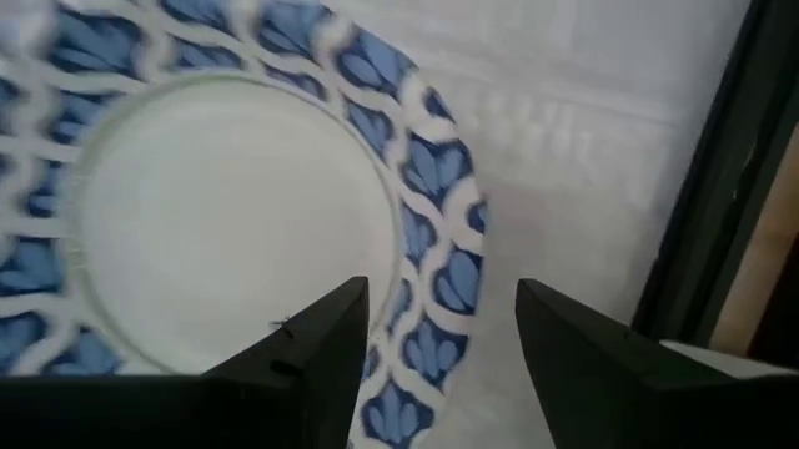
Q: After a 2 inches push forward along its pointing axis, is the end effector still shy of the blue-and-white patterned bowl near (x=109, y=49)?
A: no
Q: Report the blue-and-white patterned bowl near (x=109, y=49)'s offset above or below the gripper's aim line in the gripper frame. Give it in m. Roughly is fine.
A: Move the gripper 0.06 meters up.
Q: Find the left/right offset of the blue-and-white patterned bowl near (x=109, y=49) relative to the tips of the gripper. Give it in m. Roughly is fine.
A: 0.10 meters to the left, approximately.
